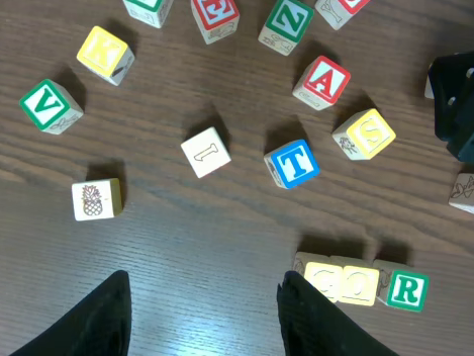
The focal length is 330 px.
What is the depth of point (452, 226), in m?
0.290
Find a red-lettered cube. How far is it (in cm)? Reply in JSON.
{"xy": [324, 79], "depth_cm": 25.5}
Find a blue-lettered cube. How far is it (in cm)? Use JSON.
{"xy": [291, 162], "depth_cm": 25.6}
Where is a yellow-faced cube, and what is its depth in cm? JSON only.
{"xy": [365, 135], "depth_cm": 25.6}
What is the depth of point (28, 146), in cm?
28.4
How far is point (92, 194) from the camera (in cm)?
25.5
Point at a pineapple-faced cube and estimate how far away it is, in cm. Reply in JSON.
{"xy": [95, 194], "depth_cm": 25.5}
